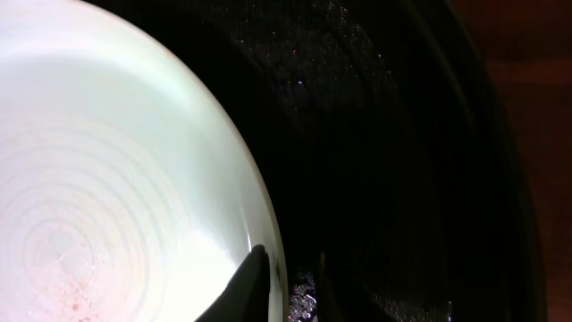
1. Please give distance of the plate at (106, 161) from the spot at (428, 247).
12.2 cm
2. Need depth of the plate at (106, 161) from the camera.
11.1 cm
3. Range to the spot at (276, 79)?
10.2 cm
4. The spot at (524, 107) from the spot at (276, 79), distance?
8.4 cm
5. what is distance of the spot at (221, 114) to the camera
10.4 cm
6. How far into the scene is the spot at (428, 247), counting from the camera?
9.9 cm
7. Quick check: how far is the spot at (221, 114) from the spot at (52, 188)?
7.6 cm
